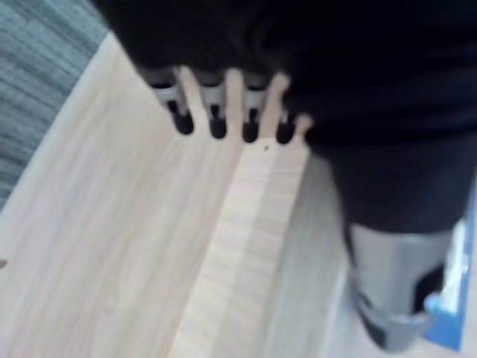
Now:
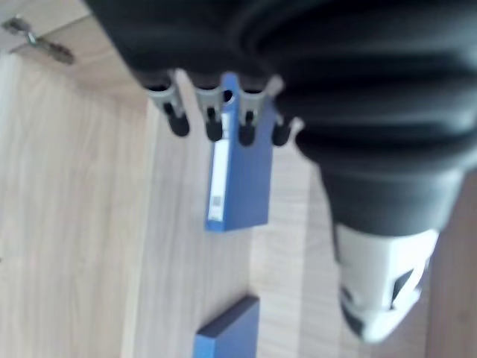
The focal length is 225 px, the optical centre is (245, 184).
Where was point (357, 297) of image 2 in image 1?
on the gripper
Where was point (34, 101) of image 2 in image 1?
[123, 93]
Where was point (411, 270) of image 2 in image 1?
on the gripper
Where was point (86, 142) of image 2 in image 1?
[164, 158]
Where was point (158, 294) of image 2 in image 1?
out of view
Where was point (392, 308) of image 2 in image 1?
on the gripper
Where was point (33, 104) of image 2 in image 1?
[120, 96]
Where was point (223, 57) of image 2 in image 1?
on the gripper
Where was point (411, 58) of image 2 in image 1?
on the gripper
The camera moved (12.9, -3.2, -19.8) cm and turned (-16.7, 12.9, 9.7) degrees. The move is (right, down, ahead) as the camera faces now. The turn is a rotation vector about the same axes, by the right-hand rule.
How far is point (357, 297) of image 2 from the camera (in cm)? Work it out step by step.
Same point in image 1: it moves with the camera, so can't triangulate
Estimated depth ≈ 6.1 cm
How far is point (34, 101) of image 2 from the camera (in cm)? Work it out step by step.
Same point in image 1: (123, 93)
Lens distortion: small
Corrected for the turn = (123, 93) rotated by (16.7, -12.9, -9.7) degrees = (-16, 12)
Parallax in y = 12 - 101 = -89 px
Pixels from centre = 12 - 184 = -172 px
Depth = (focal length · move down - pixels from centre · move ahead) / parallax = (225 · (-3.2) - (-172) · (-19.8)) / (-89) = (-720 - 3405.6) / (-89) = -4125.6 / (-89) = 46.4 cm
